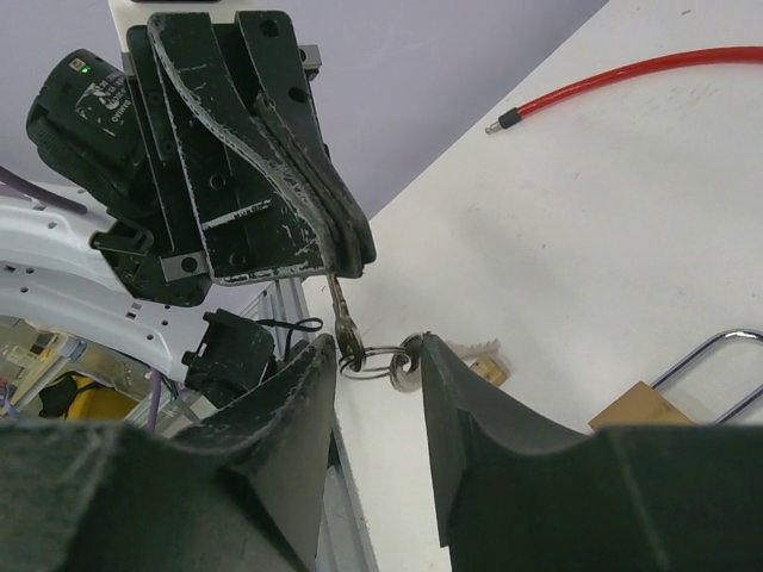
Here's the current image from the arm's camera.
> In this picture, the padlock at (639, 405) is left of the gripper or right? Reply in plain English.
Relative to the end effector, the padlock at (639, 405) falls on the right.
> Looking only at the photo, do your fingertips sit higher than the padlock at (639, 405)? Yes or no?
Yes.
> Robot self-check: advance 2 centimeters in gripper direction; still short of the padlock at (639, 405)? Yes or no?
yes
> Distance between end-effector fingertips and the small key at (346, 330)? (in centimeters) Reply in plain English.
The distance separating the small key at (346, 330) from the fingertips is 1.3 centimeters.
